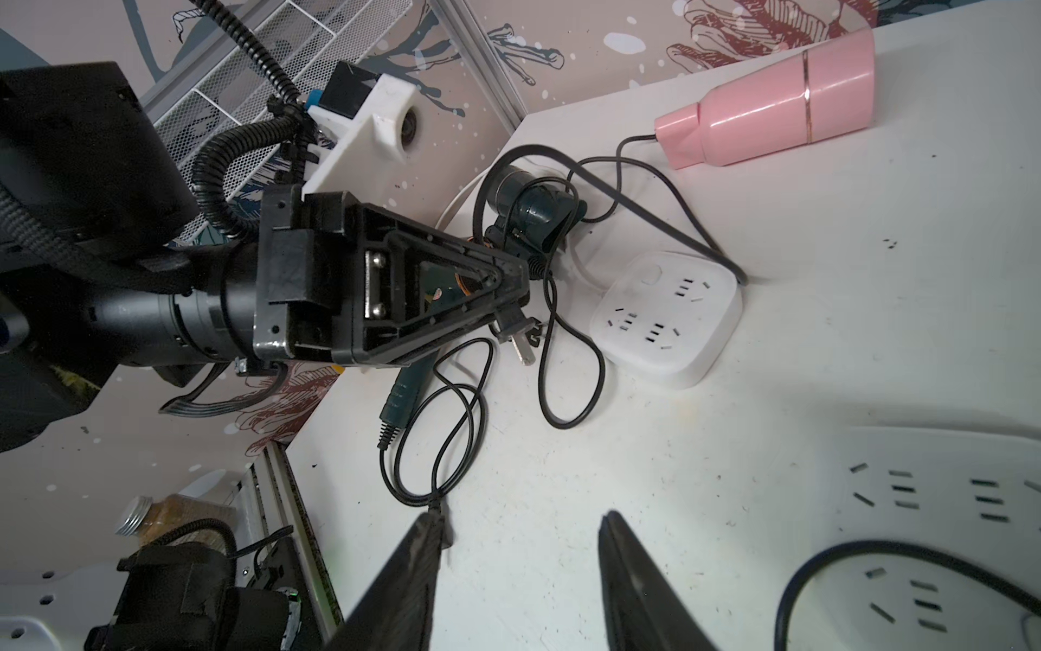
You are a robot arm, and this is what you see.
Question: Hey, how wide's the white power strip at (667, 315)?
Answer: About 98 millimeters, judging by the image.

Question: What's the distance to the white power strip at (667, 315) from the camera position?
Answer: The camera is 280 millimeters from the white power strip at (667, 315).

